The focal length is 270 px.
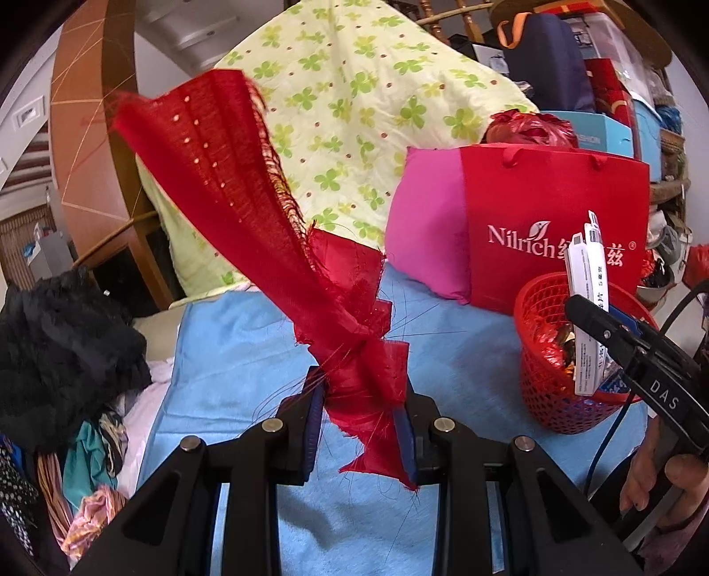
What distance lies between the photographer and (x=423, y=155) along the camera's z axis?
0.658 m

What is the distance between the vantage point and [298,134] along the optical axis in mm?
912

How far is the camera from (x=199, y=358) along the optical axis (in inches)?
25.06

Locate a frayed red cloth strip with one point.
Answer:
(230, 177)

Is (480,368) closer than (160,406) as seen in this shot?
Yes

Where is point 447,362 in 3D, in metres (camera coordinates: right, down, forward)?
(0.160, 0.100, 0.437)

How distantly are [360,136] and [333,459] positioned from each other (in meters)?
0.962

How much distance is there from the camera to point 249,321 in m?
0.713

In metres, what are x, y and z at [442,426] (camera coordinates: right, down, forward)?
(0.027, 0.037, 0.074)

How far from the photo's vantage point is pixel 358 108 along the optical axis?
746 mm

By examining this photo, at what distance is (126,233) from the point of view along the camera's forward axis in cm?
74.1

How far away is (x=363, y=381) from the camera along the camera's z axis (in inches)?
3.99

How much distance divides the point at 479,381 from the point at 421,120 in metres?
0.716

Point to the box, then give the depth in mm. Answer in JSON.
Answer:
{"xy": [585, 266], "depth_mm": 129}

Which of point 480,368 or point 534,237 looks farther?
point 480,368

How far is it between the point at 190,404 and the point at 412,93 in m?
1.006

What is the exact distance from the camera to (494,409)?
0.331m

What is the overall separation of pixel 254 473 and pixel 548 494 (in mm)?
77

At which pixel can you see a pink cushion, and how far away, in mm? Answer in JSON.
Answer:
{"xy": [425, 231], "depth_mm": 583}

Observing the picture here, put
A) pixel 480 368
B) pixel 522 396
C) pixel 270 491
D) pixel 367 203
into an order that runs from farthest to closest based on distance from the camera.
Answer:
pixel 367 203, pixel 480 368, pixel 522 396, pixel 270 491

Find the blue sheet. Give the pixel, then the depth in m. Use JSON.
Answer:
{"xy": [248, 355], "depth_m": 0.605}

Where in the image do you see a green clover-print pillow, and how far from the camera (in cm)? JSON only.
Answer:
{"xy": [354, 110], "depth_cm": 78.0}

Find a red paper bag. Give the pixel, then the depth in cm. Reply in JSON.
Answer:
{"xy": [553, 221], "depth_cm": 31.0}
